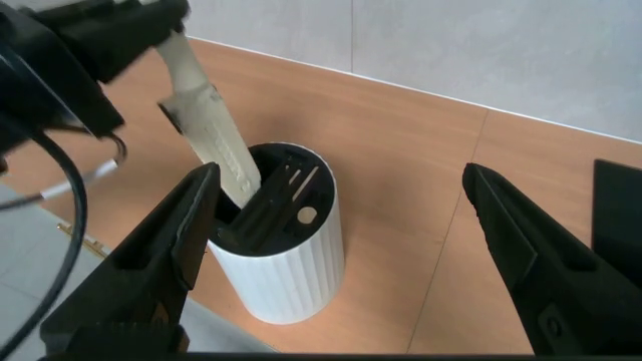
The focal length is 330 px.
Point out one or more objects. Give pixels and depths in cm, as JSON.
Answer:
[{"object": "knife", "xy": [217, 135], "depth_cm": 30.1}]

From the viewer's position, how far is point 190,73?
0.27m

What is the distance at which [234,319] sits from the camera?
440 millimetres

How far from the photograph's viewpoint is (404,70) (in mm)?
692

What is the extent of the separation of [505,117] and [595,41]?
171mm

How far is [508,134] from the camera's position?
59.9 centimetres

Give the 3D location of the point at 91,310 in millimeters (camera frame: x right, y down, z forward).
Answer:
(-47, 27, 67)

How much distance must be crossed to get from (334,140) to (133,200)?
38.5 centimetres

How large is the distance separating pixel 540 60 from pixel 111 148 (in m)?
0.84

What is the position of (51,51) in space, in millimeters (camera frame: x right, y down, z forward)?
(-138, -66, 168)

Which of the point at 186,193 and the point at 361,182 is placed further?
the point at 361,182

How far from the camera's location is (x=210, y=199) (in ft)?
0.38

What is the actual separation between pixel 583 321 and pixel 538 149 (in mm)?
602

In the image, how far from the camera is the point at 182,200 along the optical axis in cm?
10.4

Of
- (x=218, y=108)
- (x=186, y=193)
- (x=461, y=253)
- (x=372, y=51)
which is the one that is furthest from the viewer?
(x=372, y=51)

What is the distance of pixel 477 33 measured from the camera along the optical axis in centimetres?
57.0

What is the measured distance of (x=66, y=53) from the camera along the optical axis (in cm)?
17.4
